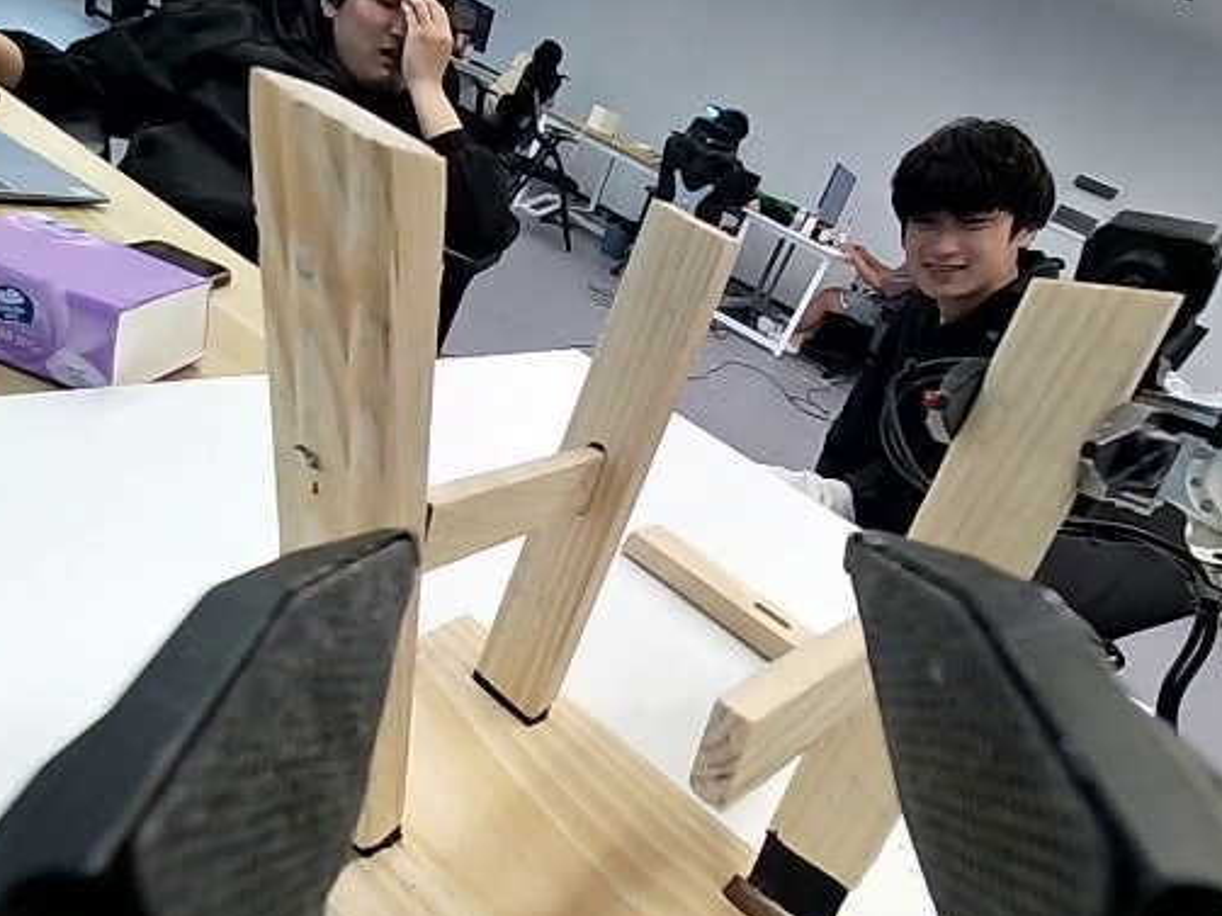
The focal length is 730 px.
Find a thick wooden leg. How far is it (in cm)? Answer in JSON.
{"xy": [679, 268], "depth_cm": 27.7}
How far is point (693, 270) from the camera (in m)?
0.276
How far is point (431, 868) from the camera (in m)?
0.254
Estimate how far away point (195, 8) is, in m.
1.157
